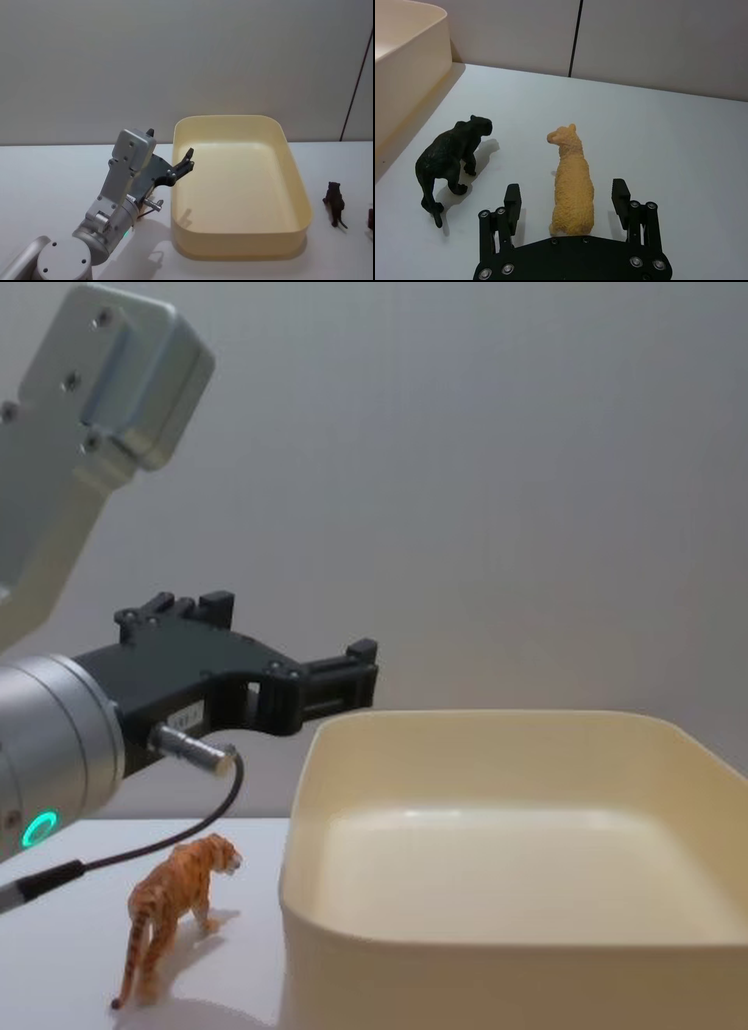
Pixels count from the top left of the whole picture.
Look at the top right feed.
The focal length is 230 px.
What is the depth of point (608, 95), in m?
0.382
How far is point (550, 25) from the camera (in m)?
0.358
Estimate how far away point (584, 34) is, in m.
0.366
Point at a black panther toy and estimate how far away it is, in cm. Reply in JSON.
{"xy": [451, 158], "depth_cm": 17.3}
